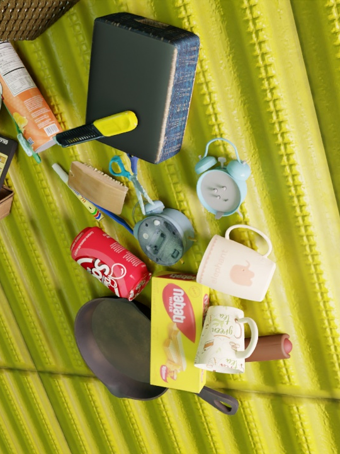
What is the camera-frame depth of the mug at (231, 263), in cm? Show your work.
Edges: (206, 248), (274, 273)
True span parallel to the image plane ~ 11.1 cm
Span in pixels = sqrt((274 - 206)**2 + (273 - 248)**2) = 72 px
Focal length ~ 580 px
Distance from the camera = focal length * true span / span in pixels = 580 * 11.1 / 72 = 89.4 cm
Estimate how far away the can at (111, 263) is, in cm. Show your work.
Edges: (76, 235), (142, 290)
True span parallel to the image plane ~ 15.3 cm
Span in pixels = sqrt((142 - 76)**2 + (290 - 235)**2) = 86 px
Distance from the camera = focal length * true span / span in pixels = 580 * 15.3 / 86 = 103.2 cm
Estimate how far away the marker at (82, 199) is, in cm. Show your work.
Edges: (53, 164), (101, 220)
True span parallel to the image plane ~ 13.5 cm
Span in pixels = sqrt((101 - 53)**2 + (220 - 164)**2) = 74 px
Distance from the camera = focal length * true span / span in pixels = 580 * 13.5 / 74 = 105.8 cm
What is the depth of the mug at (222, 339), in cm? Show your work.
Edges: (236, 308), (220, 373)
True span parallel to the image plane ~ 10.7 cm
Span in pixels = sqrt((236 - 220)**2 + (373 - 308)**2) = 67 px
Distance from the camera = focal length * true span / span in pixels = 580 * 10.7 / 67 = 92.6 cm
